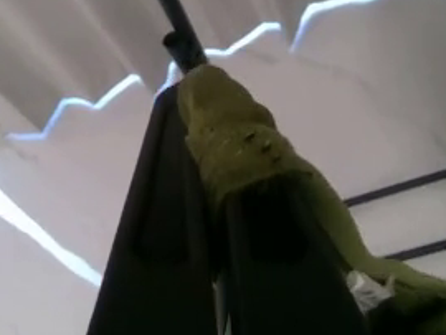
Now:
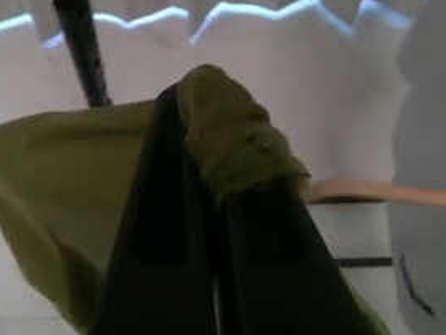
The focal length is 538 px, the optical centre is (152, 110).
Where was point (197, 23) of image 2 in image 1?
[292, 31]
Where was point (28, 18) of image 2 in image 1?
[135, 78]
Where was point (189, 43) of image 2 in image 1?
[289, 52]
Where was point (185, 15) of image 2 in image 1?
[278, 27]
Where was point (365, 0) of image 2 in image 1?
out of view
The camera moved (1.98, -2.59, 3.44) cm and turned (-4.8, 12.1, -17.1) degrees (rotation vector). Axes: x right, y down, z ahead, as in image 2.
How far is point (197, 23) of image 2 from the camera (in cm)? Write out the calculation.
Same point in image 1: (292, 31)
Lens distortion: small
Without the rotation = (292, 31) rotated by (4.8, -12.1, 17.1) degrees = (201, 16)
Shift in y = 16 − 23 = -7 px, too small to triangulate
Depth by eye ≈ 149.8 cm
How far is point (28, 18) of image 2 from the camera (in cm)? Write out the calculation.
Same point in image 1: (135, 78)
Lens distortion: small
Without the rotation = (135, 78) rotated by (4.8, -12.1, 17.1) degrees = (37, 10)
Shift in x = 37 − 28 = 9 px, too small to triangulate
Depth by eye ≈ 155.1 cm
